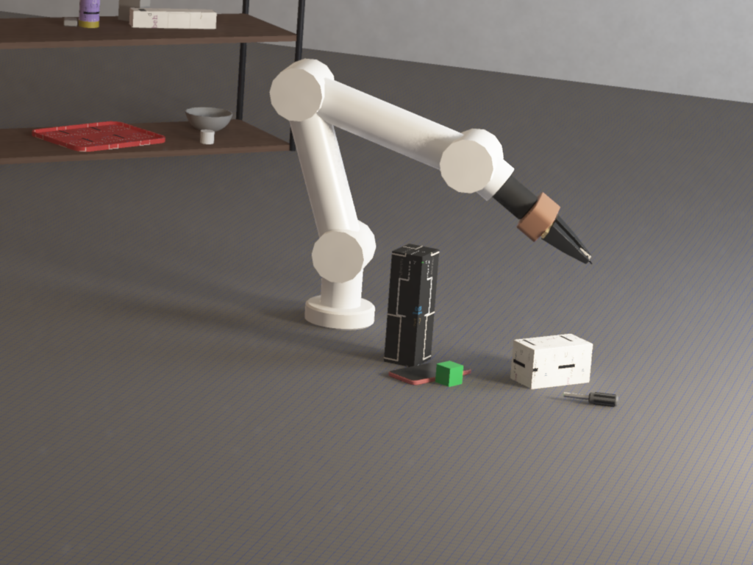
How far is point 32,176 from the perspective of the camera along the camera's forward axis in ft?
20.575

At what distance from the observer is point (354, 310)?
17.237 ft

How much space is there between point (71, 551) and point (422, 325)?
3.877 feet

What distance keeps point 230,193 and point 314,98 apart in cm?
113.0

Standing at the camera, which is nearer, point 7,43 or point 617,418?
point 617,418

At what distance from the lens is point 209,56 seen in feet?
25.750

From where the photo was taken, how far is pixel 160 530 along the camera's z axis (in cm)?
413.4

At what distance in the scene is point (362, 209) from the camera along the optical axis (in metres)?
6.195

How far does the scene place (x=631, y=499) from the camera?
4421mm

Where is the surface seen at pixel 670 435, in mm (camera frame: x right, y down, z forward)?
(503, 263, 4754)

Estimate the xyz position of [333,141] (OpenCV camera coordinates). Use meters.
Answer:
(-0.081, -0.264, 5.205)

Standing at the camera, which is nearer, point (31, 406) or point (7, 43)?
point (31, 406)

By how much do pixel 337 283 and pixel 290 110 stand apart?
34.3cm

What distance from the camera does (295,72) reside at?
5.143 m

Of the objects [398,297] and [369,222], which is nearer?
[398,297]

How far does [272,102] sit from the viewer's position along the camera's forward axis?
516.6 cm

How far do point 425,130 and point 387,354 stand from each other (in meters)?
0.427

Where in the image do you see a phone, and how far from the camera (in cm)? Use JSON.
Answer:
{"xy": [420, 373], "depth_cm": 497.8}
